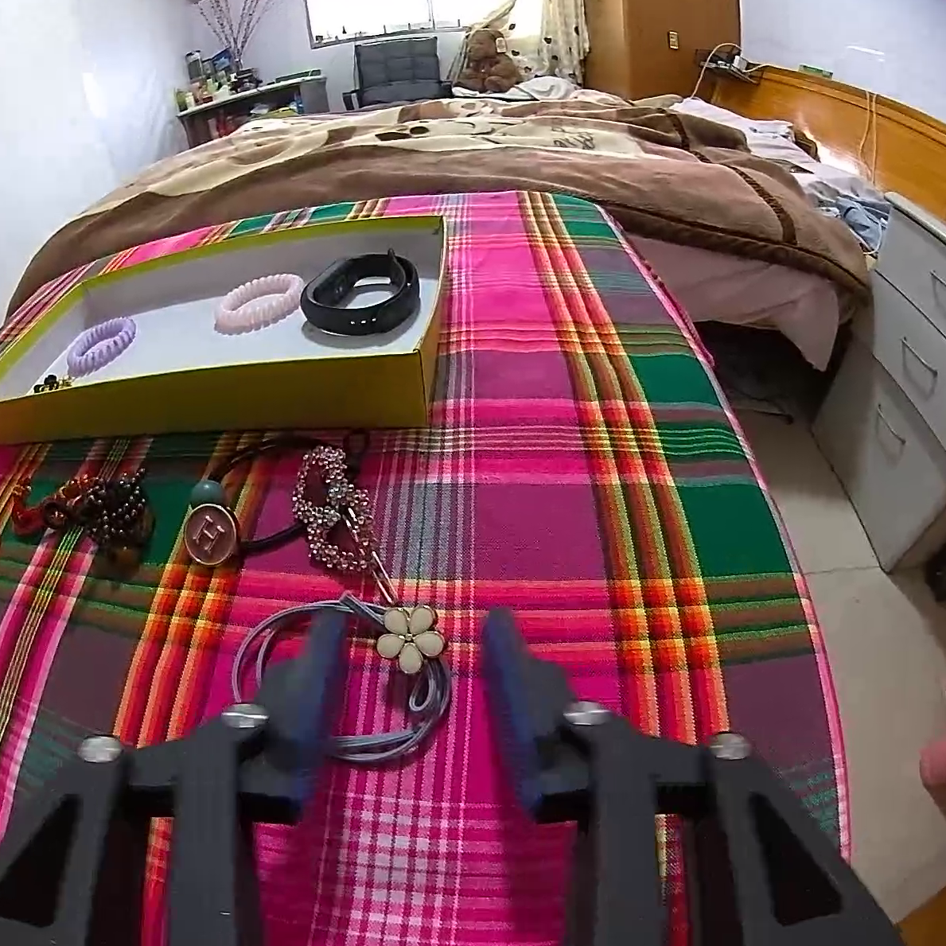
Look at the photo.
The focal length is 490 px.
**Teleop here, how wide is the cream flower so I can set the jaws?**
0.6 inches

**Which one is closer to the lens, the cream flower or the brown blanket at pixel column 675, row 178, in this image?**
The cream flower

